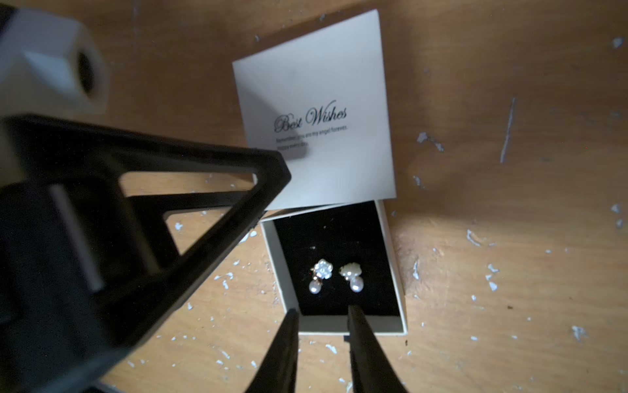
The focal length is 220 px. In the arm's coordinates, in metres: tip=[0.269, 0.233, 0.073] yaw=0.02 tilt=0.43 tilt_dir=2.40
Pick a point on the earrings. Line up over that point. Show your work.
Earrings: at (322, 269)
Where the gripper would land: (341, 267)
Offset right in the image ~ -0.013 m
Offset up in the image ~ -0.004 m
Image right, in the arm's axes = (cos(yaw), sin(yaw)) = (cos(0.02), sin(0.02)) = (1.000, 0.020)
Image up, in the arm's axes = (-sin(yaw), cos(yaw)) = (-0.020, 1.000)
Move = offset right * image right + offset up * image up = -0.013 * (1.000, 0.020) + (-0.004) * (-0.020, 1.000) = (-0.013, -0.004) m
Target = tip + move = (0.269, 0.233) + (-0.013, -0.004) = (0.256, 0.229) m
Length of the move = sqrt((-0.013)**2 + (-0.004)**2) = 0.014 m
Lined up already (within 0.02 m)? 0.014 < 0.02, so yes
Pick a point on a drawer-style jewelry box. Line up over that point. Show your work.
Drawer-style jewelry box: at (334, 239)
Where the gripper would land: (341, 267)
Offset right in the image ~ -0.006 m
Offset up in the image ~ 0.016 m
Image right, in the arm's axes = (cos(yaw), sin(yaw)) = (cos(0.02), sin(0.02)) = (1.000, 0.020)
Image up, in the arm's axes = (-sin(yaw), cos(yaw)) = (-0.020, 1.000)
Move = offset right * image right + offset up * image up = -0.006 * (1.000, 0.020) + 0.016 * (-0.020, 1.000) = (-0.006, 0.016) m
Target = tip + move = (0.269, 0.233) + (-0.006, 0.016) = (0.263, 0.249) m
Length of the move = sqrt((-0.006)**2 + 0.016**2) = 0.017 m
Lined up already (within 0.02 m)? 0.017 < 0.02, so yes
